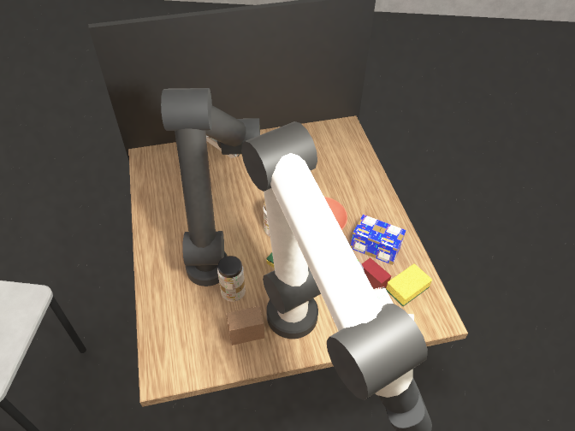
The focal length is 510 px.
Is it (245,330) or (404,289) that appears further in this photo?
(404,289)

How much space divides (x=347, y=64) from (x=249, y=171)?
81.6 centimetres

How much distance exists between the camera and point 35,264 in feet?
8.054

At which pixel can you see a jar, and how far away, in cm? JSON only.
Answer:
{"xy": [231, 278], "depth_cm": 120.2}

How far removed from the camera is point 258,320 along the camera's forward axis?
116.6cm

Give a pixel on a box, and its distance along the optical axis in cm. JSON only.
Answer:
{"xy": [377, 239], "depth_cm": 132.4}

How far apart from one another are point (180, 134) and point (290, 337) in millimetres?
530

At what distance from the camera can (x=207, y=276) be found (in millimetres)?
1286

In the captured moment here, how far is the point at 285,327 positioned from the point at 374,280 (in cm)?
26.0

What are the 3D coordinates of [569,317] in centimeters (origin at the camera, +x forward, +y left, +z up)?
(230.4, -124.8, -45.3)

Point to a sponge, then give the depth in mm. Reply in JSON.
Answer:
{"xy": [408, 285], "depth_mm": 1275}

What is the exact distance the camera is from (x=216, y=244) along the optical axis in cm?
123.5

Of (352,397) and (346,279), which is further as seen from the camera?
(352,397)

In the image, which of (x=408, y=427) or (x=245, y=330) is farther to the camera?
(x=245, y=330)

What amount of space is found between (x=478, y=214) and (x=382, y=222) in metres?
1.532

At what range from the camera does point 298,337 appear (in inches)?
47.51

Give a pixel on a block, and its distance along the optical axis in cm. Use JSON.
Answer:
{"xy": [376, 274], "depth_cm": 128.5}

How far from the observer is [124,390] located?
2055 mm

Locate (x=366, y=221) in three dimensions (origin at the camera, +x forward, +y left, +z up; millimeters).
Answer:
(1366, -210, -15)

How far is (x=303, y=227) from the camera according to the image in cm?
80.7

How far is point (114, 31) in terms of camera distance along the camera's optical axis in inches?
53.20
